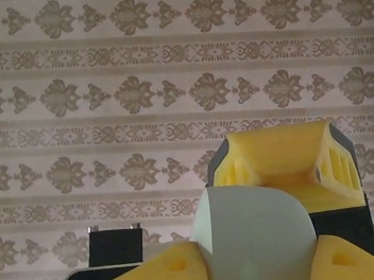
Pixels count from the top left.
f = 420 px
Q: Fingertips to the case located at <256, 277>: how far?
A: 1.2cm
